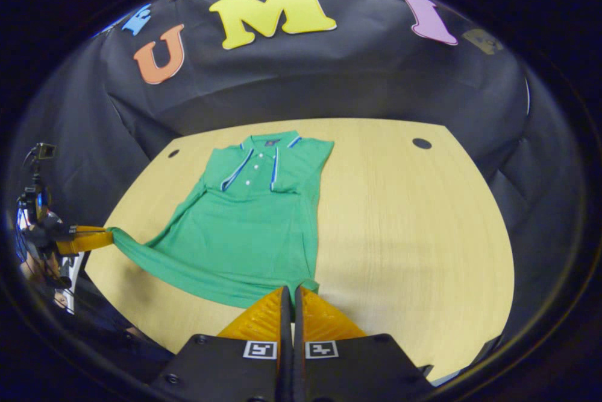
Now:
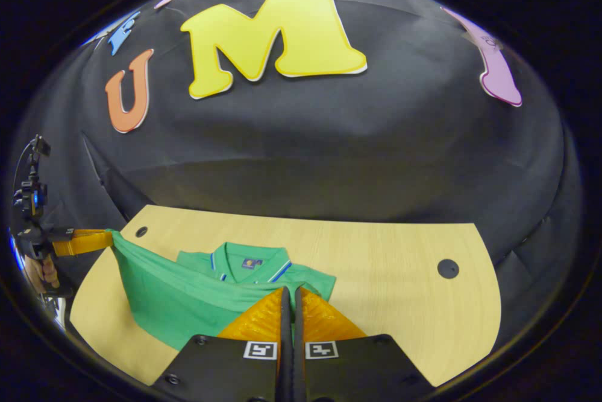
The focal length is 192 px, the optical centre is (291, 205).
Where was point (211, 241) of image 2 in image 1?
[238, 138]
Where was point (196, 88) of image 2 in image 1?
[228, 43]
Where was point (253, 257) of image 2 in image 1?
[273, 139]
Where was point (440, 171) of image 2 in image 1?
[398, 80]
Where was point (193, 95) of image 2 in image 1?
[225, 47]
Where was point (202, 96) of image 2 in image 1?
[232, 47]
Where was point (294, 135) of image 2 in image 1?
[297, 61]
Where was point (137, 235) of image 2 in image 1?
[170, 156]
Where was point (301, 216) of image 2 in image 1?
[306, 118]
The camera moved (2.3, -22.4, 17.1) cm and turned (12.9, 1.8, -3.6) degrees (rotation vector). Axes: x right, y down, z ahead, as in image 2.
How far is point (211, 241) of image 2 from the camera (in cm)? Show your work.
Same point in image 1: (238, 138)
Lens distortion: too large to triangulate
Depth by eye ~ 45.0 cm
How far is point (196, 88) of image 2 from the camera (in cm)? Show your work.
Same point in image 1: (228, 43)
Lens distortion: too large to triangulate
Depth by eye ~ 29.2 cm
